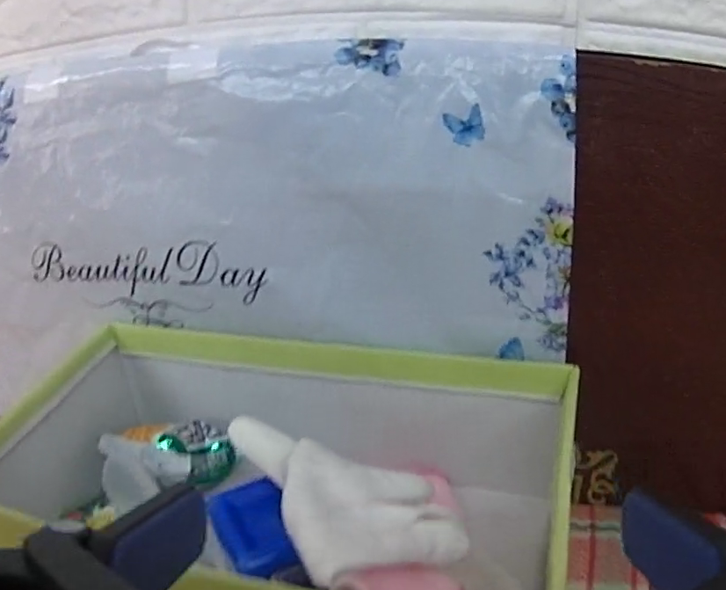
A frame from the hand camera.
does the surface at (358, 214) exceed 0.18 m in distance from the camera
yes
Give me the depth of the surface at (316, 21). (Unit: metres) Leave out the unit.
0.310
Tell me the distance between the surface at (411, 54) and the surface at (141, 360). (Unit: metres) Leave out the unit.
0.244
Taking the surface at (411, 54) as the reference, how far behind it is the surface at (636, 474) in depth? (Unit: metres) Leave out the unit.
0.049
